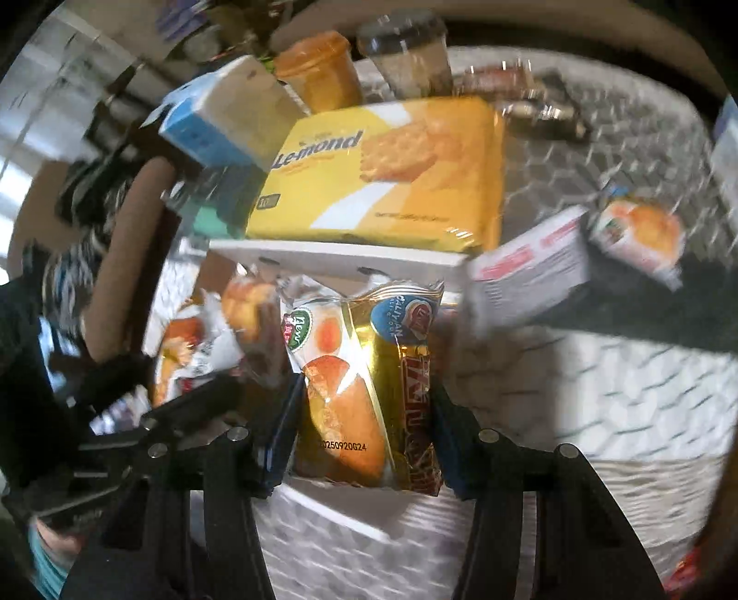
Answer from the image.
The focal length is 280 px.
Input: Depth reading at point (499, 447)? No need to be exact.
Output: 7cm
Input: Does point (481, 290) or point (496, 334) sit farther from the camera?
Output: point (496, 334)
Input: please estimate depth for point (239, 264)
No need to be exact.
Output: 29cm
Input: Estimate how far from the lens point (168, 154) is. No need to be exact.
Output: 69cm
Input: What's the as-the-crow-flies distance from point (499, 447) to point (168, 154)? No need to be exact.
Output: 109cm
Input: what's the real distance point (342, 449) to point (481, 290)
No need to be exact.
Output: 12cm
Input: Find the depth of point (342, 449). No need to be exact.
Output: 9cm
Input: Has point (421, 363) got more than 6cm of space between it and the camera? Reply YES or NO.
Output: YES
